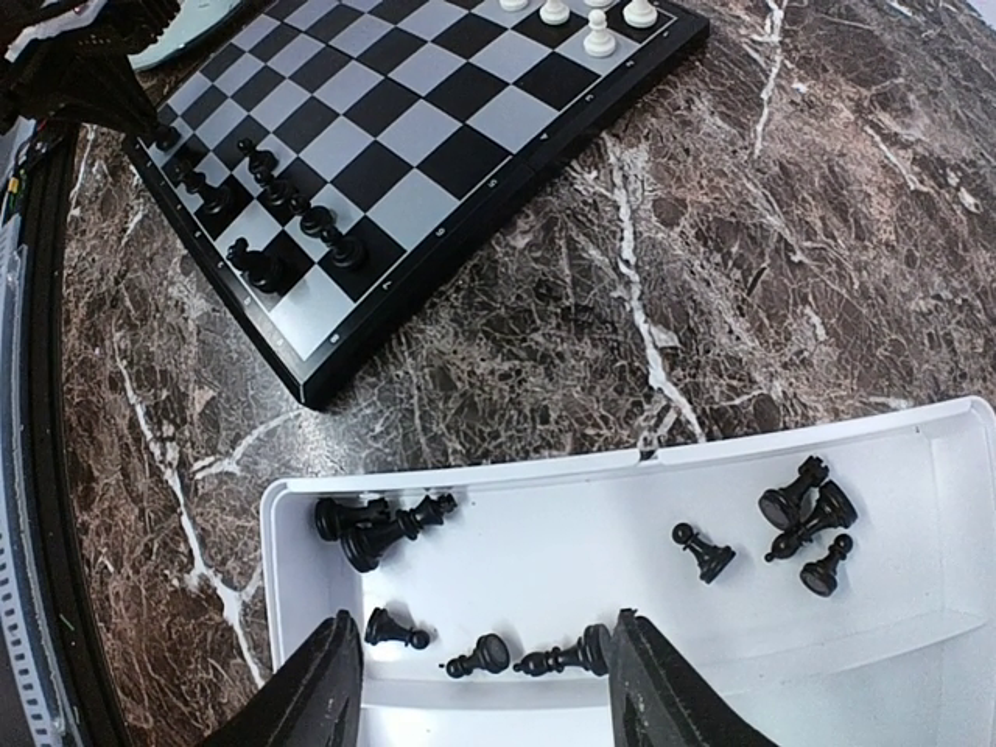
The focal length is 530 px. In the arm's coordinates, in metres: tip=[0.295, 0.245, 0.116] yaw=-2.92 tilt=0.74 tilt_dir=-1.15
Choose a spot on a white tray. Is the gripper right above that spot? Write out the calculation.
White tray: pixel (551, 545)
Going straight down, the gripper lands at: (536, 584)
Offset right in the image ≈ 0.005 m
Offset up in the image ≈ 0.015 m
Image right, in the arm's axes = (cos(yaw), sin(yaw)) = (cos(-2.92), sin(-2.92)) = (-0.976, -0.220)
Image up, in the arm's axes = (-sin(yaw), cos(yaw)) = (0.220, -0.976)
Move = offset right × image right + offset up × image up = 0.005 × (-0.976, -0.220) + 0.015 × (0.220, -0.976) = (-0.002, -0.016) m
Target = tip + move = (0.295, 0.245) + (-0.002, -0.016) = (0.293, 0.229) m
Length of the move = √((-0.002)² + (-0.016)²) = 0.016 m
Lined up (within 0.02 m)? 0.016 < 0.02, so yes
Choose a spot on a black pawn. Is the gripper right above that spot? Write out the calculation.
Black pawn: pixel (817, 575)
Going straight down, the gripper lands at: (536, 584)
Offset right in the image ≈ 0.104 m
Offset up in the image ≈ -0.003 m
Image right, in the arm's axes = (cos(yaw), sin(yaw)) = (cos(-2.92), sin(-2.92)) = (-0.976, -0.220)
Image up, in the arm's axes = (-sin(yaw), cos(yaw)) = (0.220, -0.976)
Move = offset right × image right + offset up × image up = 0.104 × (-0.976, -0.220) + (-0.003) × (0.220, -0.976) = (-0.102, -0.020) m
Target = tip + move = (0.295, 0.245) + (-0.102, -0.020) = (0.193, 0.225) m
Length of the move = √((-0.102)² + (-0.020)²) = 0.104 m
Lined up (within 0.02 m)? 0.104 ≥ 0.02, so no
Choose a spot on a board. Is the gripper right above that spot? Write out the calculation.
Board: pixel (416, 117)
Going straight down, the gripper lands at: (536, 584)
Offset right in the image ≈ -0.050 m
Offset up in the image ≈ 0.212 m
Image right, in the arm's axes = (cos(yaw), sin(yaw)) = (cos(-2.92), sin(-2.92)) = (-0.976, -0.220)
Image up, in the arm's axes = (-sin(yaw), cos(yaw)) = (0.220, -0.976)
Move = offset right × image right + offset up × image up = -0.050 × (-0.976, -0.220) + 0.212 × (0.220, -0.976) = (0.095, -0.196) m
Target = tip + move = (0.295, 0.245) + (0.095, -0.196) = (0.390, 0.049) m
Length of the move = √(0.095² + (-0.196)²) = 0.218 m
Lined up (within 0.02 m)? 0.218 ≥ 0.02, so no
